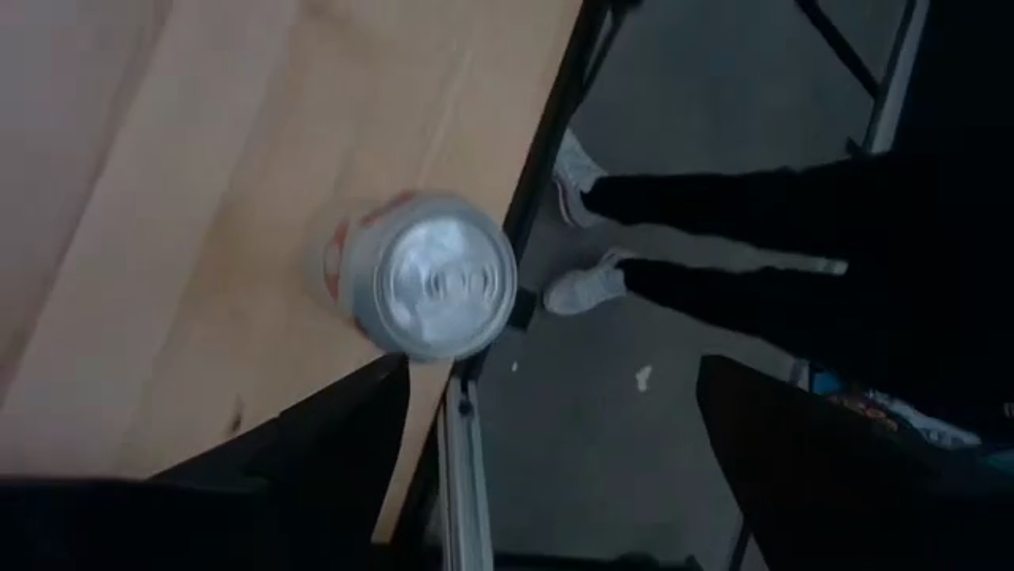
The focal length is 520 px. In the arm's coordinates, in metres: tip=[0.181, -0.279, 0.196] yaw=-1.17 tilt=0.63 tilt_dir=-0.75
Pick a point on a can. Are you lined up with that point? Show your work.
Can: at (409, 264)
Where the gripper would land, going straight down: (411, 326)
Error right in the image ~ 0.000 m
Error up in the image ~ 0.022 m
Image right, in the arm's axes = (cos(yaw), sin(yaw)) = (cos(-1.17), sin(-1.17)) = (0.390, -0.921)
Image up, in the arm's axes = (-sin(yaw), cos(yaw)) = (0.921, 0.390)
Move = error right * image right + error up * image up = 0.000 * (0.390, -0.921) + 0.022 * (0.921, 0.390) = (0.020, 0.009) m
Goal = tip + move = (0.181, -0.279) + (0.020, 0.009) = (0.201, -0.270) m
Length of the move = sqrt(0.020**2 + 0.009**2) = 0.022 m
Lined up (within 0.02 m)? 0.022 >= 0.02, so no
